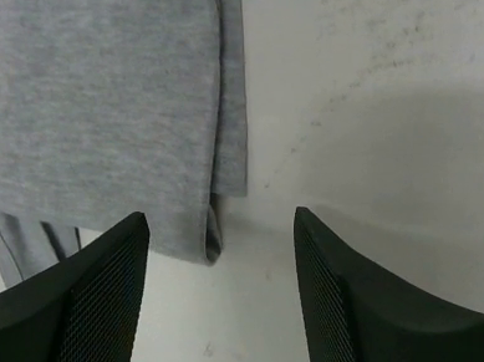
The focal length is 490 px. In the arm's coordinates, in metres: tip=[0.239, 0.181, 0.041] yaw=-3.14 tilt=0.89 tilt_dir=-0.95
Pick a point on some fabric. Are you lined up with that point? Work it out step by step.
Fabric: at (41, 60)
Where the gripper would land if lowered vertically: (264, 201)
Offset right in the picture ≈ -0.117 m
Offset up in the picture ≈ 0.050 m
Picture right, in the arm's axes = (cos(yaw), sin(yaw)) = (cos(-3.14), sin(-3.14)) = (-1.000, -0.002)
Picture up, in the arm's axes = (-sin(yaw), cos(yaw)) = (0.002, -1.000)
Move = offset right × picture right + offset up × picture up = -0.117 × (-1.000, -0.002) + 0.050 × (0.002, -1.000) = (0.117, -0.050) m
Goal = tip + move = (0.239, 0.181) + (0.117, -0.050) = (0.356, 0.131) m
Length of the move = √(0.117² + (-0.050)²) = 0.127 m
Lined up (within 0.02 m)? 0.127 ≥ 0.02, so no
